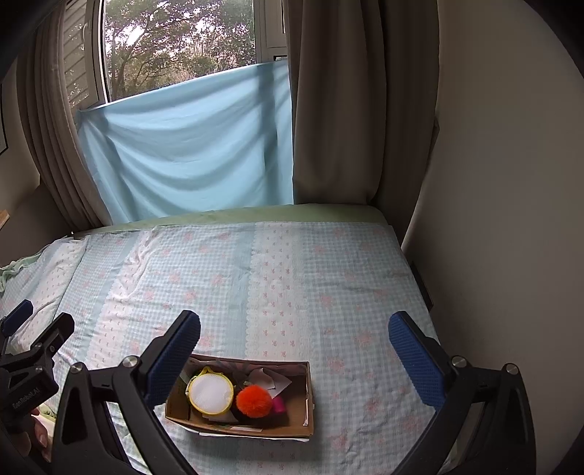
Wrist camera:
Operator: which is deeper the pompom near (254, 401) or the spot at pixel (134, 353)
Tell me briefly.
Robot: The spot at pixel (134, 353).
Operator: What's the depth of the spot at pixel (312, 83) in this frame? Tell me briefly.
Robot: Somewhere near 609 mm.
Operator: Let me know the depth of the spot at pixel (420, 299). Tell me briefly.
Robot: 605 mm or so.
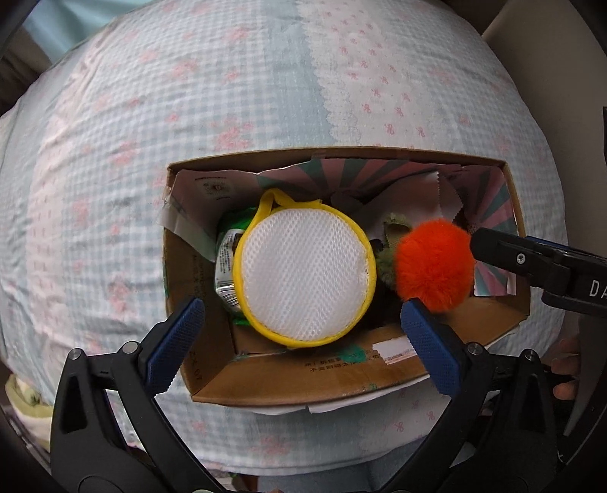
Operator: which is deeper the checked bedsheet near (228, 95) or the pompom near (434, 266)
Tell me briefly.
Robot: The checked bedsheet.
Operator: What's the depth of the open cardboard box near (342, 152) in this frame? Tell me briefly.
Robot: Somewhere near 158 mm.
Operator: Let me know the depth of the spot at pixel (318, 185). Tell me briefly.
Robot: 201 mm or so.
